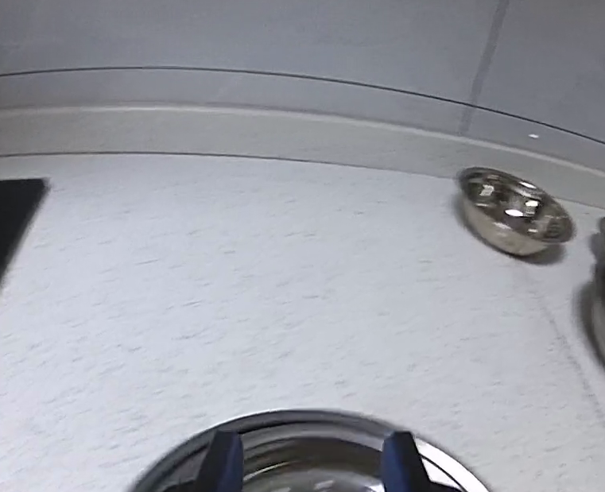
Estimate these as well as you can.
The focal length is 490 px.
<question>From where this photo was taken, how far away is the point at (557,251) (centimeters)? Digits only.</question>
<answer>46.3</answer>
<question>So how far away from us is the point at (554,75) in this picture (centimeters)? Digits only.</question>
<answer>48.3</answer>
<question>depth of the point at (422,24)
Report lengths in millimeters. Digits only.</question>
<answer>446</answer>
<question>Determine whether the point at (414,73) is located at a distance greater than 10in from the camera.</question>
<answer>Yes.</answer>
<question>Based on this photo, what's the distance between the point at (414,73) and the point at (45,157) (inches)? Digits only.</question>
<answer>15.5</answer>
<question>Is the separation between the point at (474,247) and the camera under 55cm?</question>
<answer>Yes.</answer>
